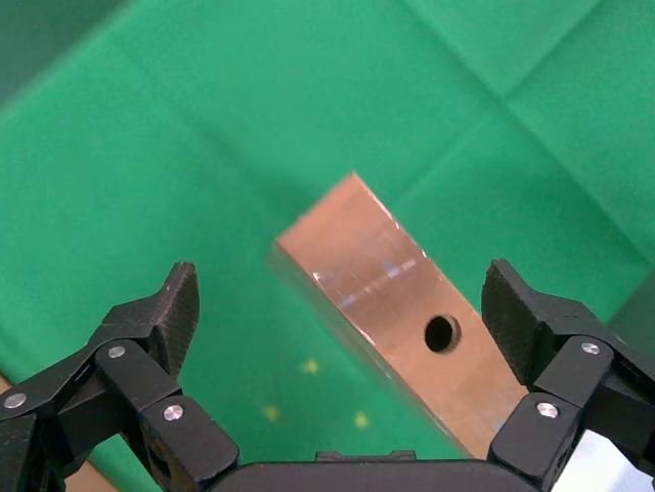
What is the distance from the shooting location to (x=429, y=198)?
47.0 centimetres

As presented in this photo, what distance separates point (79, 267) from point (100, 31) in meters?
0.21

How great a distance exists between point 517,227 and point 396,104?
0.619 feet

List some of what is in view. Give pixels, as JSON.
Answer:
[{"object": "box", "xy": [388, 298]}]

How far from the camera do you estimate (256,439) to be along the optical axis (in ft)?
1.44

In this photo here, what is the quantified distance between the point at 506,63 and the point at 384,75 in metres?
0.14

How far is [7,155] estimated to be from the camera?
37.7cm

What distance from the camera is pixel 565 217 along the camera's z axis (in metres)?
0.51

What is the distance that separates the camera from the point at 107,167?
1.303 feet

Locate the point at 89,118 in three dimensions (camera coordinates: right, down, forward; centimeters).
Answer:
(-21.4, -11.5, 39.2)

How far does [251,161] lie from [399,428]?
318 mm

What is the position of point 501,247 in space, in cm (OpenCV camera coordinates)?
(19.0, 0.2, 49.2)

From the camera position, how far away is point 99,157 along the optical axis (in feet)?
1.30

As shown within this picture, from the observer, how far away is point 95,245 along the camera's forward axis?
0.40 meters

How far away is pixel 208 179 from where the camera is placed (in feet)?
1.38
